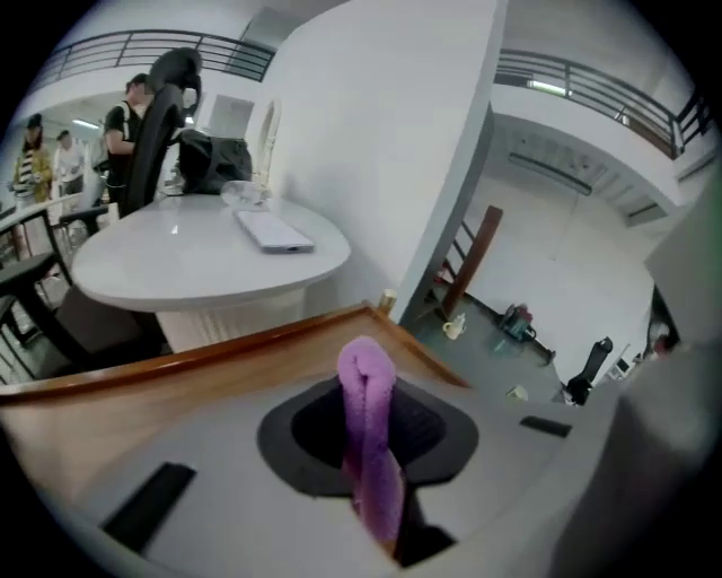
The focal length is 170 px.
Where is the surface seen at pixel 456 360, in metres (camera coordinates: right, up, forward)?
(0.797, -0.624, 1.285)

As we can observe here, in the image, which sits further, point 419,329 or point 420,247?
point 419,329

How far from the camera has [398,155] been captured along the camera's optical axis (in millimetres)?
383

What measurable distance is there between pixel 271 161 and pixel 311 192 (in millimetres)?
790

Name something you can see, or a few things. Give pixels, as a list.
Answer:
- cloth (372, 453)

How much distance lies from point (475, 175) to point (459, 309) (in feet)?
6.78

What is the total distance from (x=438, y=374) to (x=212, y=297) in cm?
25.3

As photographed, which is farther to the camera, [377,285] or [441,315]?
[441,315]

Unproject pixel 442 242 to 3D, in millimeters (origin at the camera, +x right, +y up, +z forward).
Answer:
(243, 140, 483)

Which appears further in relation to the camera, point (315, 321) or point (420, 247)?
point (420, 247)

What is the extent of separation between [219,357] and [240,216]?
206 mm

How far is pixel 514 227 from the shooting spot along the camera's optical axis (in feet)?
6.49

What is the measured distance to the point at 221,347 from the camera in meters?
0.13

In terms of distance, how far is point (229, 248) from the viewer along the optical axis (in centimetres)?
15.4

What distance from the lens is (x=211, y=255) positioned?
131 mm

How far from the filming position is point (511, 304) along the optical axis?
204.3cm

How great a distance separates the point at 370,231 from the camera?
488 mm

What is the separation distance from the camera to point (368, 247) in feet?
1.65
